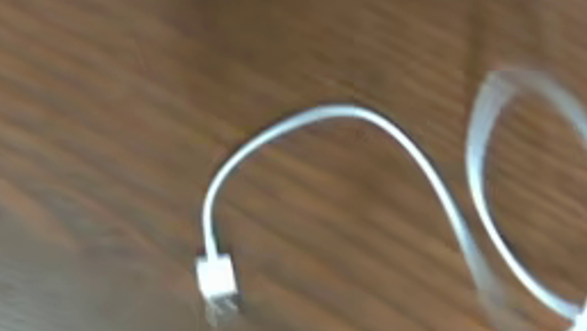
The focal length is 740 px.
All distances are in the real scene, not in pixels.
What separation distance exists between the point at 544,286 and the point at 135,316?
0.168 meters

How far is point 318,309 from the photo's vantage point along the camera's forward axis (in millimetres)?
304

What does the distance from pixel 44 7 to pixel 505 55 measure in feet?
0.599

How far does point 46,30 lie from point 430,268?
0.179 metres

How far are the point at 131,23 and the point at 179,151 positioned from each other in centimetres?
5.3

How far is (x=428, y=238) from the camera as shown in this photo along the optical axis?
1.033 feet

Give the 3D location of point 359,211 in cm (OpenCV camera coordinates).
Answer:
(2.5, 1.9, 30.9)

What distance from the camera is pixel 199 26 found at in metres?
0.296

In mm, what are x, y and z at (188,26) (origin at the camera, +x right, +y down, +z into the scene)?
(-42, -54, 295)

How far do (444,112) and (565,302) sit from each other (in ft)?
0.306

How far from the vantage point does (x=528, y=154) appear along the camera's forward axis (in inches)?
12.79

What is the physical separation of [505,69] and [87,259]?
182 mm

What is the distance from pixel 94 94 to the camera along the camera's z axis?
28.6 centimetres

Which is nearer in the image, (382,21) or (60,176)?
(60,176)

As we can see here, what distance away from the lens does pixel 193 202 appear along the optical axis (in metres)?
0.293

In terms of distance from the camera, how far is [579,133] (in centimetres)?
33.0

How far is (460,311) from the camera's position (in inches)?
12.49

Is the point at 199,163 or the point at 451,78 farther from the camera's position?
the point at 451,78

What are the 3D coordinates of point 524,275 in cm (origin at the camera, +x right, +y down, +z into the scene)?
(9.2, 4.6, 32.4)

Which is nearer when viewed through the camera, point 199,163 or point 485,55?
point 199,163

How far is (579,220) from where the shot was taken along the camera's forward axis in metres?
0.329
